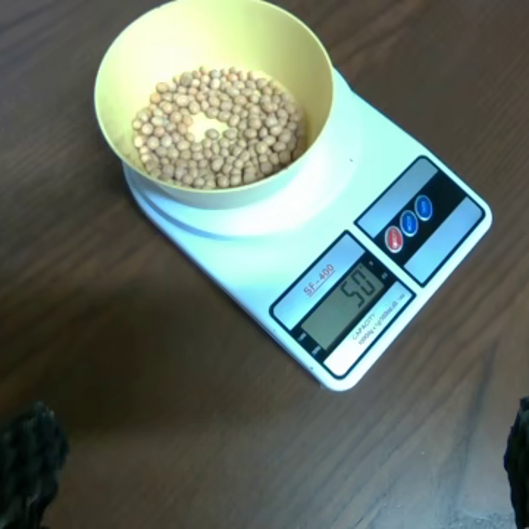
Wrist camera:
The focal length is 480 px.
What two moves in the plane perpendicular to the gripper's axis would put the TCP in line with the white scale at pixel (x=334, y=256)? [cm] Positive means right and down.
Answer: [2.6, 4.4]
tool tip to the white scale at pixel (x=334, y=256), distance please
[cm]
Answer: 18.5
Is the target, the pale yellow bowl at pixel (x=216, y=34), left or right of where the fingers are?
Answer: left
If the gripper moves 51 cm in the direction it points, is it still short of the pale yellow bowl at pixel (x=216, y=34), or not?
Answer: No.
